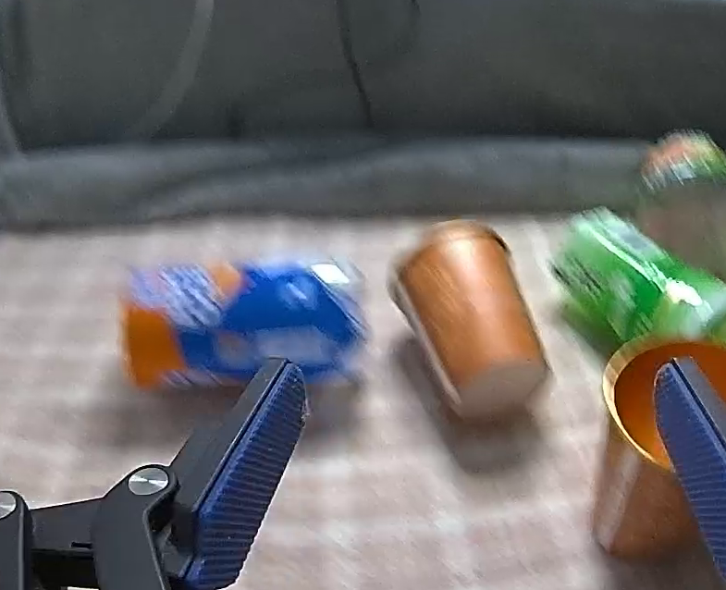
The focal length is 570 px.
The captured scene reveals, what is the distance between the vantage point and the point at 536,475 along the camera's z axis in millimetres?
255

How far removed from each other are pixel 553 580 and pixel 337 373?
143mm

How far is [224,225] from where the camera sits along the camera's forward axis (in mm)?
434

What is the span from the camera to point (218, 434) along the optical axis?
0.097 m

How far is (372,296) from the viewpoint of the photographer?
0.370 metres

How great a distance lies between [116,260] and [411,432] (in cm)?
25.8

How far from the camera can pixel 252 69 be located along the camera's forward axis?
419 millimetres

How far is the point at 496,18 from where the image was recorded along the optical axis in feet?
1.280

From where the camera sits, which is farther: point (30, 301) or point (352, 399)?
point (30, 301)

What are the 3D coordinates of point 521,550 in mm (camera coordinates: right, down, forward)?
(63, 113, 224)

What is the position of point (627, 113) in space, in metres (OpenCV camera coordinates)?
(0.226, -0.155, 0.435)

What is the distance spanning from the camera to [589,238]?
12.61 inches

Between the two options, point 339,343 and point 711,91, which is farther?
point 711,91

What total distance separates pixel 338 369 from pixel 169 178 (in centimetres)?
23.8

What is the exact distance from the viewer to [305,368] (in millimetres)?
280

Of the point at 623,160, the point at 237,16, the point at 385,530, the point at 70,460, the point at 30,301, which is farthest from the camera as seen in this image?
the point at 623,160

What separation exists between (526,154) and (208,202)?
25.4cm

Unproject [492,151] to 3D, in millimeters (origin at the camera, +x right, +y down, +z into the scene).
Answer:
(101, -113, 431)

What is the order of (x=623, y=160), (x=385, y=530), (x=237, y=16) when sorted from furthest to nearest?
(x=623, y=160), (x=237, y=16), (x=385, y=530)

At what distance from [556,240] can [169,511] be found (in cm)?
38.4

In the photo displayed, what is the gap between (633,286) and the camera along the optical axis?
0.286m

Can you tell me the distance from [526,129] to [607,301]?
0.670ft
